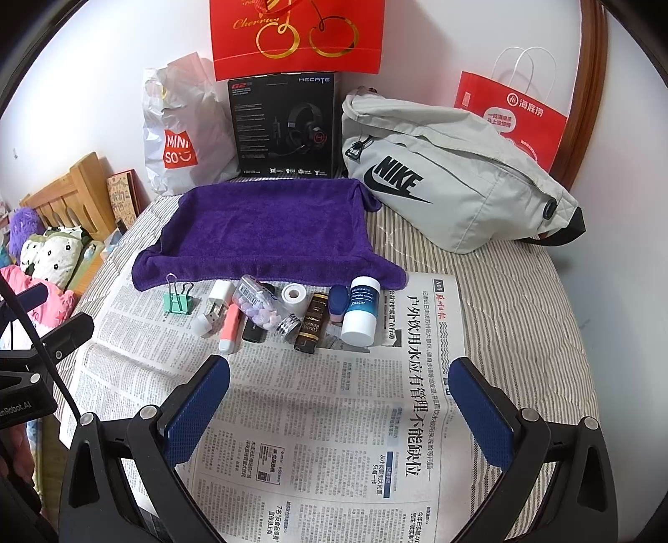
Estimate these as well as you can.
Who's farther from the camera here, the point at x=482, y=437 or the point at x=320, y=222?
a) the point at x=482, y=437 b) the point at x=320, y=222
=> b) the point at x=320, y=222
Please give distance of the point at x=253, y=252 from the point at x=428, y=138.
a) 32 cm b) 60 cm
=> a) 32 cm
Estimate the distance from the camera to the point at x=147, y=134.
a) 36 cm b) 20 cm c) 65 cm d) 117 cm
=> a) 36 cm
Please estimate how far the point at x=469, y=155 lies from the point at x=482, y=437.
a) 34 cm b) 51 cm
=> a) 34 cm
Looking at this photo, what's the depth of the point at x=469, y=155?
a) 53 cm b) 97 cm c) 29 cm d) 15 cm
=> c) 29 cm
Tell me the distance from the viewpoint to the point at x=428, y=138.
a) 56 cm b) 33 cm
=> b) 33 cm
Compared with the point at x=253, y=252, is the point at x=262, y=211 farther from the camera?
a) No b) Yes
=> b) Yes
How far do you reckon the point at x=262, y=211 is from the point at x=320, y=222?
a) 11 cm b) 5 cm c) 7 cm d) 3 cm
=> a) 11 cm
